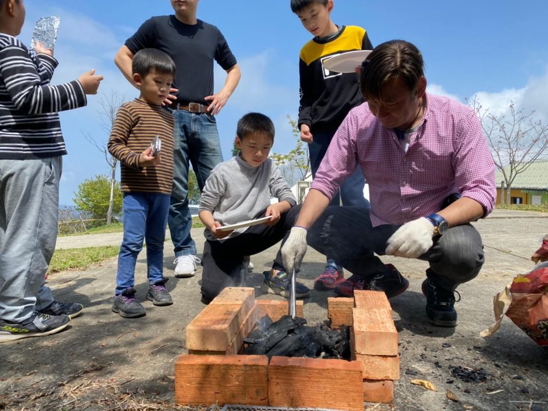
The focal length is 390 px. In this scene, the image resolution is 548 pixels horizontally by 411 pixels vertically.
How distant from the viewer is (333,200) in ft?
10.5

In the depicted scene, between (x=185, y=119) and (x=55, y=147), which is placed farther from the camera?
(x=185, y=119)

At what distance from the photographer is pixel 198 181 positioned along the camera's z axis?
3580mm

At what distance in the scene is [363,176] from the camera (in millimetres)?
3082

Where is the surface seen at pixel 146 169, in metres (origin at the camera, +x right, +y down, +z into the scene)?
(-0.83, -0.23, 2.54)

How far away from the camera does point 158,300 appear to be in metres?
2.47

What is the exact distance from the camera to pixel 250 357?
4.38 feet

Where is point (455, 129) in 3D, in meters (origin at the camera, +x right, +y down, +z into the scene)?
(0.93, -0.39, 2.00)

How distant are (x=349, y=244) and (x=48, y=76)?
6.64 feet

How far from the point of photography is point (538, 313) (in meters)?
1.52

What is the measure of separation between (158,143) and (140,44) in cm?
141

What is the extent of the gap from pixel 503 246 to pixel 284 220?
3.10 meters

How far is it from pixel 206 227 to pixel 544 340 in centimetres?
190

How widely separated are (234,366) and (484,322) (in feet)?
4.84

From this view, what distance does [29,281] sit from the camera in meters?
2.01

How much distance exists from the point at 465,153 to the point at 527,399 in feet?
3.66

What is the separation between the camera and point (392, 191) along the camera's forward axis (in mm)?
2188

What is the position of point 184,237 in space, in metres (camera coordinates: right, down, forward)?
(-0.76, 0.28, 3.37)

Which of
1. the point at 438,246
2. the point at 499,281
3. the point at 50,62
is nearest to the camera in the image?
the point at 438,246

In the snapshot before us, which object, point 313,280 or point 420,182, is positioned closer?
point 420,182

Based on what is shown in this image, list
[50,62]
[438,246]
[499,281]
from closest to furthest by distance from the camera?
[438,246] < [50,62] < [499,281]

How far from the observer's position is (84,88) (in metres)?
2.14

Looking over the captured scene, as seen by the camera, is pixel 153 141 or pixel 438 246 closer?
pixel 438 246
